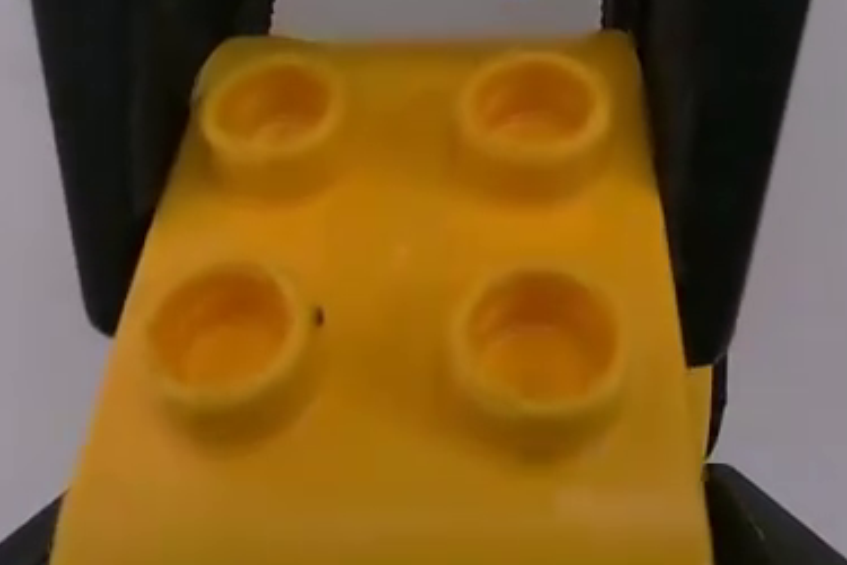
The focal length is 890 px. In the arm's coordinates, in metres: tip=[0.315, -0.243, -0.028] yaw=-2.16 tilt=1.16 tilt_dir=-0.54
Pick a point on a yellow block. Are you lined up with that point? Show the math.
Yellow block: at (387, 491)
Spot straight below the gripper: (398, 520)
Error right in the picture ~ 0.005 m
Error up in the picture ~ -0.015 m (as if seen from straight overhead; perspective puts the point's pixel above the landing spot)
Picture right, in the arm's axes = (cos(yaw), sin(yaw)) = (cos(-2.16), sin(-2.16)) = (-0.556, -0.831)
Picture up, in the arm's axes = (-sin(yaw), cos(yaw)) = (0.831, -0.556)
Move = error right * picture right + error up * picture up = 0.005 * (-0.556, -0.831) + (-0.015) * (0.831, -0.556) = (-0.015, 0.004) m
Goal = tip + move = (0.315, -0.243) + (-0.015, 0.004) = (0.300, -0.239) m
Length of the move = sqrt((-0.015)**2 + 0.004**2) = 0.016 m
Lined up (within 0.02 m)? 0.016 < 0.02, so yes
